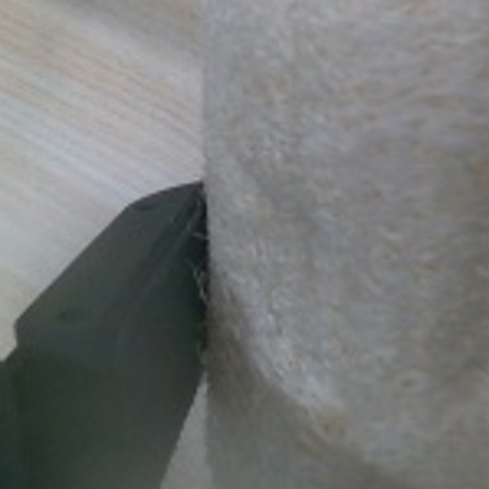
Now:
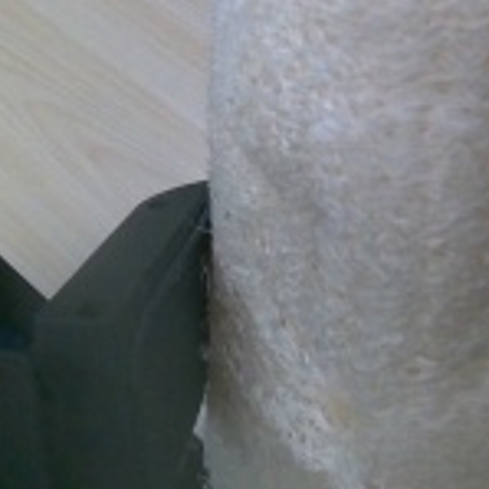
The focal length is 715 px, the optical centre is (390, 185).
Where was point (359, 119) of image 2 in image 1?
moved
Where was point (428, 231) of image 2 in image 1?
moved
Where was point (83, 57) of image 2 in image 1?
out of view
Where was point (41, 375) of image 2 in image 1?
on the gripper
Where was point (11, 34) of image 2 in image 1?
out of view
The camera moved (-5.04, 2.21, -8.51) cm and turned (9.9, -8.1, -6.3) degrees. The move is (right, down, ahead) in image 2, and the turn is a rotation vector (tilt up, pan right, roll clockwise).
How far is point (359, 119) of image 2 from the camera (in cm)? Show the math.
In image 1: it moved, so can't triangulate
Estimated depth ~ 6.4 cm
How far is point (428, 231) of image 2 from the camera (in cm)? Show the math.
In image 1: it moved, so can't triangulate
Estimated depth ~ 6.5 cm
